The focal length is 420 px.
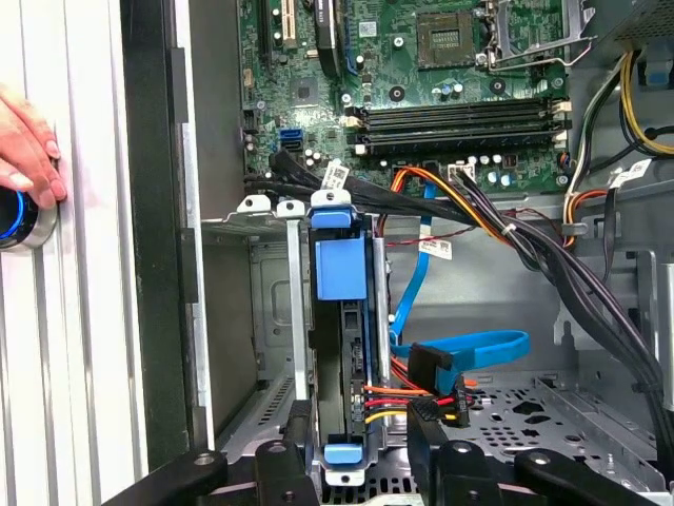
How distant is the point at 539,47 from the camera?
29.7cm

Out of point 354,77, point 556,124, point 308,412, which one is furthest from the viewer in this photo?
point 354,77

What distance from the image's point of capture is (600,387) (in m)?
0.289

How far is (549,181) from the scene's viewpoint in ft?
1.029

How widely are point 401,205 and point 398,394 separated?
0.121 m

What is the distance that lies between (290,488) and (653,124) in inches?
14.62

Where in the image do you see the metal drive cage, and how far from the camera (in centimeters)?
(248,216), 19.9 centimeters

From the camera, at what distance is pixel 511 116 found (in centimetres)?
30.6

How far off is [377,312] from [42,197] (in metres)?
0.309

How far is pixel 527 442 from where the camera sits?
9.32 inches

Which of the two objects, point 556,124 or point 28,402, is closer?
point 556,124

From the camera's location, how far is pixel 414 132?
31.5 cm

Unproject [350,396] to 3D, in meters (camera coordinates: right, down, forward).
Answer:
(0.007, 0.063, 0.189)

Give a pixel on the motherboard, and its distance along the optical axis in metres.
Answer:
[421,84], 0.320 metres

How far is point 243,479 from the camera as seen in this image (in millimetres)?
100

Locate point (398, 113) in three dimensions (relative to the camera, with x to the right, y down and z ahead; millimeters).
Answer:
(48, -109, 314)

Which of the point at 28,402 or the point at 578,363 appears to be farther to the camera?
the point at 28,402

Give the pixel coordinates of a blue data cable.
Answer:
(469,353)

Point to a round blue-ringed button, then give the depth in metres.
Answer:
[16,216], 0.334 metres

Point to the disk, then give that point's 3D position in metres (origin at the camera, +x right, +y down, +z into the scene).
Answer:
(342, 348), at (0.004, 0.042, 0.192)

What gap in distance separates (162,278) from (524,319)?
278 millimetres

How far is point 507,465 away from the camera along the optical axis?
115mm
